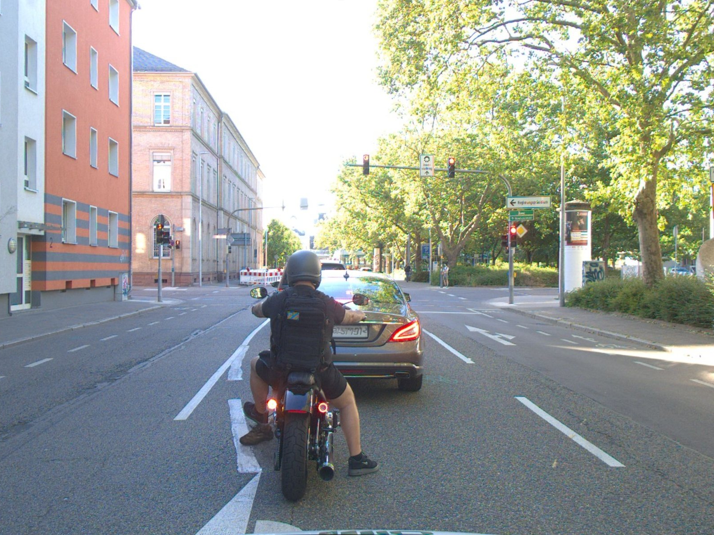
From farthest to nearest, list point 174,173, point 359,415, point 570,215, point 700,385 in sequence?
1. point 174,173
2. point 570,215
3. point 700,385
4. point 359,415

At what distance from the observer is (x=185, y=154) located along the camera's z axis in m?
47.8

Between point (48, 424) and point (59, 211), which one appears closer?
point (48, 424)

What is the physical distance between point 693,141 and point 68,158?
1934 centimetres

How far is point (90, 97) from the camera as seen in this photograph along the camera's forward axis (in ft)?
83.6

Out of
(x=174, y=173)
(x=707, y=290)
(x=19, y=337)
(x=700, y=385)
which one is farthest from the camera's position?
(x=174, y=173)

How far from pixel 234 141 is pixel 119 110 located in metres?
39.5

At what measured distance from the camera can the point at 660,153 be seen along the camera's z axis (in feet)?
70.0

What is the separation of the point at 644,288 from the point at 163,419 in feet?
56.0

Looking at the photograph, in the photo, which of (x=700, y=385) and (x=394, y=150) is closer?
(x=700, y=385)

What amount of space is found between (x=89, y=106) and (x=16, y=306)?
8287 millimetres

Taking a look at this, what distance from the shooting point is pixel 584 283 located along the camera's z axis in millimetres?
27514

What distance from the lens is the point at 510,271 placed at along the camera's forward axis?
50916 mm

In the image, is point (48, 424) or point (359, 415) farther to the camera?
point (48, 424)

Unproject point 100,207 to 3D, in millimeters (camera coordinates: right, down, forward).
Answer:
(-9610, -2160, 26728)

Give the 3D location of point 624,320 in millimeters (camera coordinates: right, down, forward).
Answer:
(7359, 1386, 20024)

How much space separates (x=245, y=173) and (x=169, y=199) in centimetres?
3198

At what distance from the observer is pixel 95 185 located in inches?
1032

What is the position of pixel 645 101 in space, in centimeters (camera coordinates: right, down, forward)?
(705, -387, 1779)

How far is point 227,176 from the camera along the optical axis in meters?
63.8

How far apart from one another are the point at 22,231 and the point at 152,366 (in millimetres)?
10989

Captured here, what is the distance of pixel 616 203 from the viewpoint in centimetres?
2180

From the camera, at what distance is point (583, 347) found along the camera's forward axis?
14.6 metres
